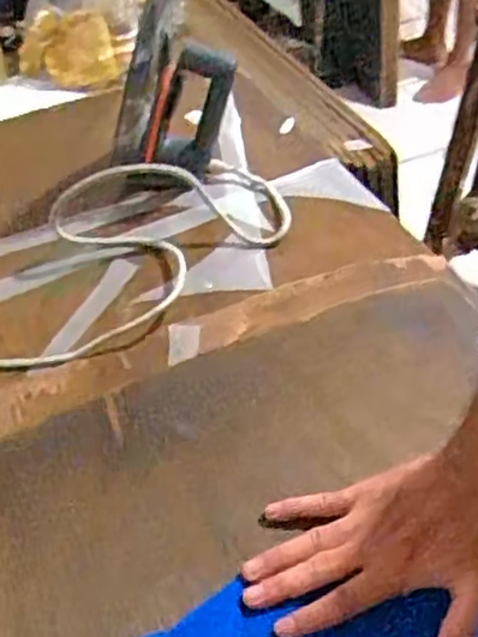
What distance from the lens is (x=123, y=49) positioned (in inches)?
41.25

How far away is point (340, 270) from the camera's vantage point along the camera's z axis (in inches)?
29.44

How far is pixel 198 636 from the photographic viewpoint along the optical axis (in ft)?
1.650

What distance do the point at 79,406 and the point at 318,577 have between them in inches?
10.07

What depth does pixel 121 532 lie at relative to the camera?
0.579m

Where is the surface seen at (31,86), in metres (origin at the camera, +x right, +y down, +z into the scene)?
(-0.277, -0.309, 1.011)

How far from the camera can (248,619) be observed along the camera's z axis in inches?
20.08

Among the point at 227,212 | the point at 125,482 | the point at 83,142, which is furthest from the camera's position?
the point at 83,142

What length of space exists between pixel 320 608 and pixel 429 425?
0.621ft

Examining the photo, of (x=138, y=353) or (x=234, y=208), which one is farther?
(x=234, y=208)

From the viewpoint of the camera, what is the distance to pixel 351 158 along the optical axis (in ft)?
2.989

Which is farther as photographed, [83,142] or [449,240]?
[449,240]

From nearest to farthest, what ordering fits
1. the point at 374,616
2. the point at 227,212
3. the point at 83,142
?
the point at 374,616
the point at 227,212
the point at 83,142

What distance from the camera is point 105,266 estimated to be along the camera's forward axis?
77.6 cm

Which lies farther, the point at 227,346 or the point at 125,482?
the point at 227,346

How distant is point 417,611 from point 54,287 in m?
0.458

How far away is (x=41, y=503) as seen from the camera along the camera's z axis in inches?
23.38

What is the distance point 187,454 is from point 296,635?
6.96 inches

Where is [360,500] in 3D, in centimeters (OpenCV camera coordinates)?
(8.9, 13.3, 55.0)

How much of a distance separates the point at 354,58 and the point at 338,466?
2305mm

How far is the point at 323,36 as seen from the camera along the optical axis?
2.486 metres

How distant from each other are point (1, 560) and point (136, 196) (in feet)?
1.409

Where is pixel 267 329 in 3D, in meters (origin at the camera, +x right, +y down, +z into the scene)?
(0.026, 0.010, 0.698)
